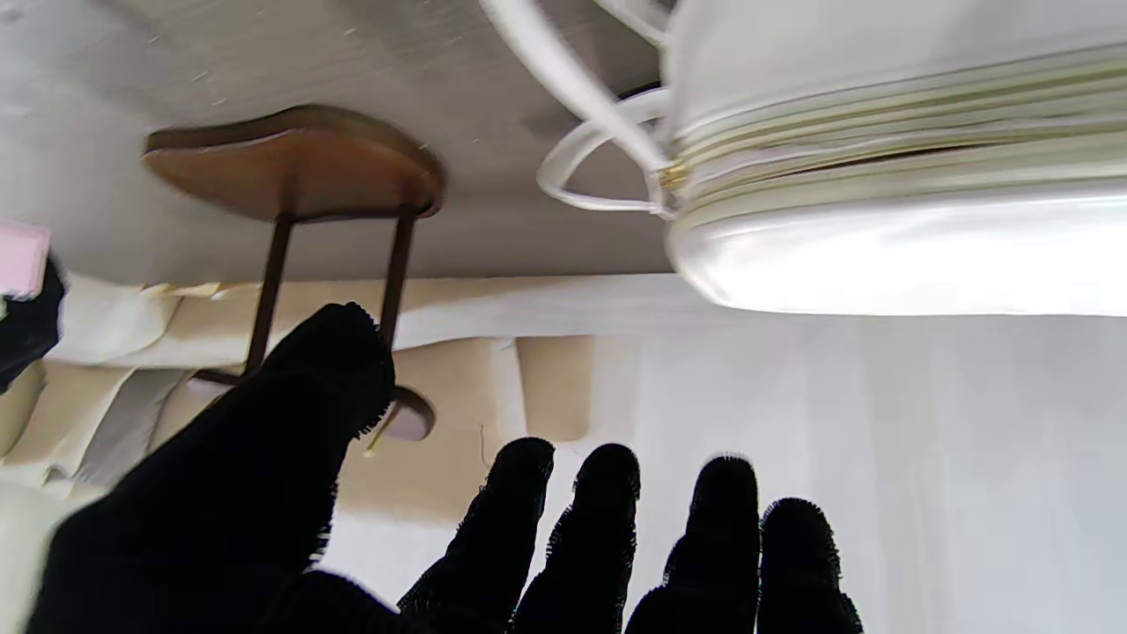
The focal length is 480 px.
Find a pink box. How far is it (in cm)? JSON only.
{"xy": [25, 239], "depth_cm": 23.3}
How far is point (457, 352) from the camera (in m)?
0.541
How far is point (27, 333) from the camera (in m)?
0.250
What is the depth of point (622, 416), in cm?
46.2
